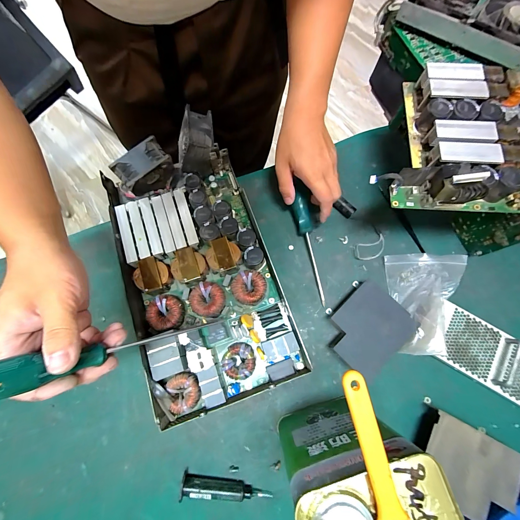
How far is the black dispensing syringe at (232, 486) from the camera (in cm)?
32.3
